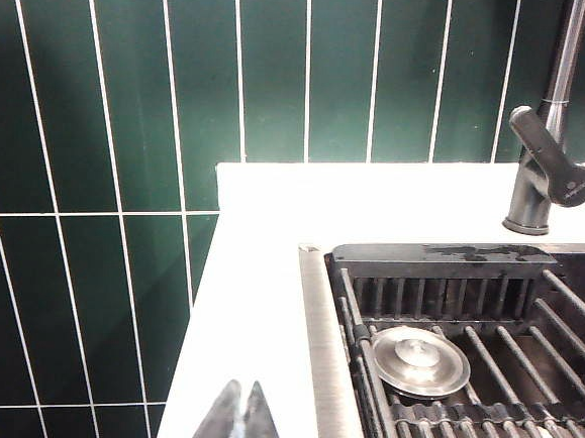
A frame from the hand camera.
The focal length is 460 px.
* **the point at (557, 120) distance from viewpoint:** 46.6 centimetres.
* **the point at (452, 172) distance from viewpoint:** 56.3 centimetres.
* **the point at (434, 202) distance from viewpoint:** 57.5 centimetres.
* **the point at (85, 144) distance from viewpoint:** 54.4 centimetres.
